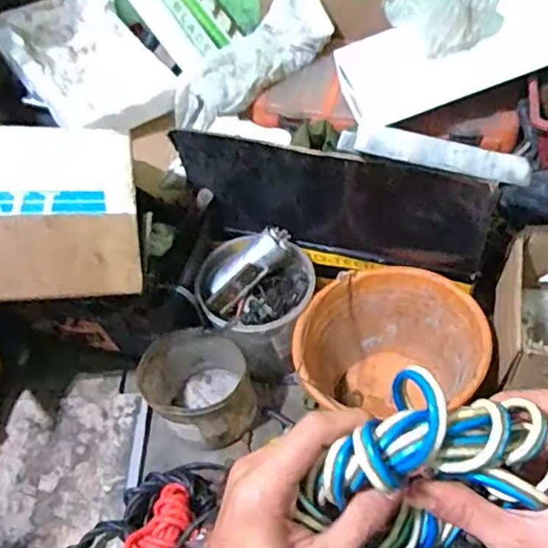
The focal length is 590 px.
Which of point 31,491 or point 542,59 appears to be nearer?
point 542,59

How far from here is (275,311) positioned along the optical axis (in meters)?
0.86

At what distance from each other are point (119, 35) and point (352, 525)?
0.90 m

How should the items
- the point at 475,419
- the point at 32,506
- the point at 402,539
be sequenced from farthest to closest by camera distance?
the point at 32,506 > the point at 402,539 > the point at 475,419

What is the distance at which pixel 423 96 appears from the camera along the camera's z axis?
0.81 m

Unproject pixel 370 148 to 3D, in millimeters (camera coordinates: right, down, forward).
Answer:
(108, -136, 663)

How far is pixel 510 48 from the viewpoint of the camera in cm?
80.4

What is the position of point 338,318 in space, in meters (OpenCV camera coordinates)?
(0.097, 0.068, 0.868)

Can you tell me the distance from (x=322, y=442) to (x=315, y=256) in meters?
0.64

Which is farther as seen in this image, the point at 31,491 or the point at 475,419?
the point at 31,491

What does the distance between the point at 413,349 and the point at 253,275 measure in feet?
0.90

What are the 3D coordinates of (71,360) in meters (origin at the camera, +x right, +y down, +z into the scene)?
(-0.323, 0.143, 0.959)

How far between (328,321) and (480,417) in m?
0.60

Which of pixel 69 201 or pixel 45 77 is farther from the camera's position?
pixel 45 77

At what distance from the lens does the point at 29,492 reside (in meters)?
0.88

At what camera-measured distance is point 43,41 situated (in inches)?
38.50

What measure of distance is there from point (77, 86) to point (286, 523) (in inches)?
32.61

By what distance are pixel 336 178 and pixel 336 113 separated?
0.333 ft

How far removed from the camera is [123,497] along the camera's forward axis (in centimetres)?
83.4

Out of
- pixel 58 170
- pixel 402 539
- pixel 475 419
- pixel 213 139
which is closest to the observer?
pixel 475 419

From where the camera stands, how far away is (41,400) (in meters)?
0.94

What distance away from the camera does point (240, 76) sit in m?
0.91

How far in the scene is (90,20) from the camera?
0.99 m
